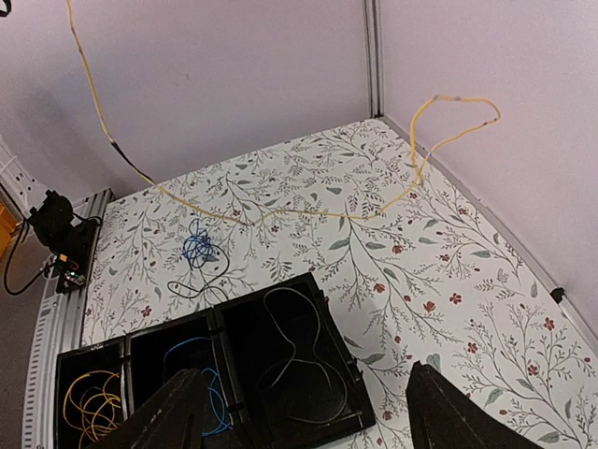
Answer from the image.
Prompt: Give the 3D distance separating the surface at (x=317, y=302) and the surface at (x=526, y=44). Measure in cm.
Response: roughly 42.7cm

Prompt: Camera-to-surface at (x=456, y=206) range? Measure in cm.
Response: roughly 50.5cm

Prompt: Camera-to-surface at (x=306, y=103) range? Measure in cm.
Response: roughly 74.7cm

Prompt: Does the surface at (x=317, y=302) sit beyond the 10cm mark from the camera? Answer yes or no.
Response: yes

Prompt: Which has the larger distance to the camera, the surface at (x=405, y=105) or the surface at (x=526, y=44)?
Response: the surface at (x=405, y=105)

Prompt: depth from camera for the surface at (x=537, y=247)
Measure in cm.
Response: roughly 40.4cm

